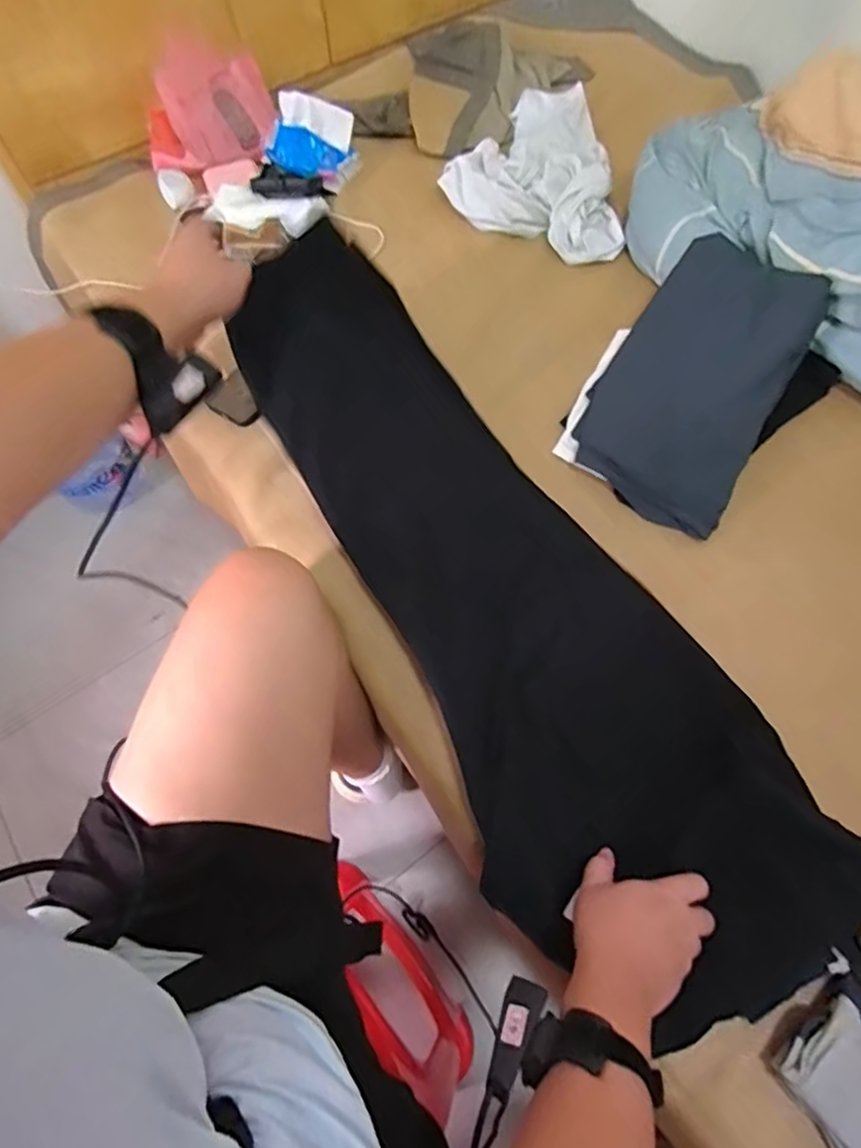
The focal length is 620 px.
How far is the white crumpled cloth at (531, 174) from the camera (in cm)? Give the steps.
Endpoints: (437, 181), (611, 181)
Real span ≈ 27.6 cm
Span in pixels = 611 - 437 = 174 px
Depth = focal length * real span / span in pixels = 620 * 27.6 / 174 = 98.3 cm
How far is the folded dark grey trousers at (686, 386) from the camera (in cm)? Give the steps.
Endpoints: (763, 263), (630, 508)
Real span ≈ 33.6 cm
Span in pixels = sqrt((763 - 630)^2 + (508 - 263)^2) = 279 px
Depth = focal length * real span / span in pixels = 620 * 33.6 / 279 = 74.7 cm
